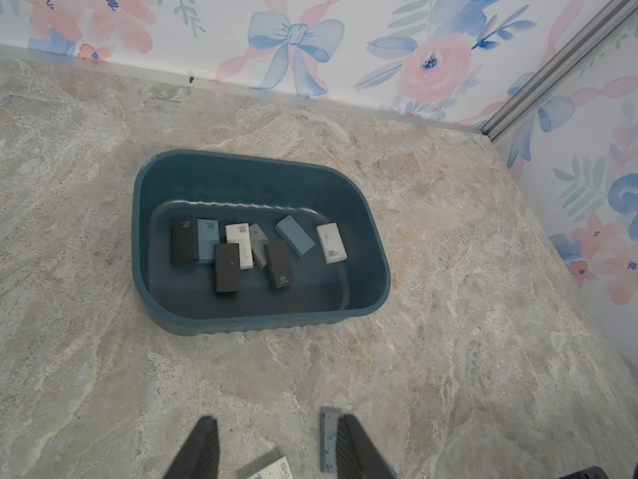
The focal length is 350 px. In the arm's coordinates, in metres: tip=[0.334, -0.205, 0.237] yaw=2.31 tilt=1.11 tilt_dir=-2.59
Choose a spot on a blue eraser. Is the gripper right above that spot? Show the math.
Blue eraser: pixel (288, 230)
Where the gripper would land: (176, 468)
Error right in the picture ≈ 0.088 m
Error up in the picture ≈ 0.217 m
Picture right, in the arm's axes = (cos(yaw), sin(yaw)) = (cos(2.31), sin(2.31)) = (-0.674, 0.739)
Picture up, in the arm's axes = (-sin(yaw), cos(yaw)) = (-0.739, -0.674)
Move = error right × picture right + error up × picture up = 0.088 × (-0.674, 0.739) + 0.217 × (-0.739, -0.674) = (-0.220, -0.081) m
New position = tip + move = (0.334, -0.205) + (-0.220, -0.081) = (0.114, -0.286) m
Distance to move = √((-0.220)² + (-0.081)²) = 0.234 m
Lined up (within 0.02 m)? 0.234 ≥ 0.02, so no
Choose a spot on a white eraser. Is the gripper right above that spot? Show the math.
White eraser: pixel (330, 238)
Where the gripper would land: (176, 468)
Error right in the picture ≈ 0.142 m
Error up in the picture ≈ 0.217 m
Picture right, in the arm's axes = (cos(yaw), sin(yaw)) = (cos(2.31), sin(2.31)) = (-0.674, 0.739)
Picture up, in the arm's axes = (-sin(yaw), cos(yaw)) = (-0.739, -0.674)
Move = error right × picture right + error up × picture up = 0.142 × (-0.674, 0.739) + 0.217 × (-0.739, -0.674) = (-0.256, -0.041) m
New position = tip + move = (0.334, -0.205) + (-0.256, -0.041) = (0.078, -0.246) m
Distance to move = √((-0.256)² + (-0.041)²) = 0.259 m
Lined up (within 0.02 m)? 0.259 ≥ 0.02, so no
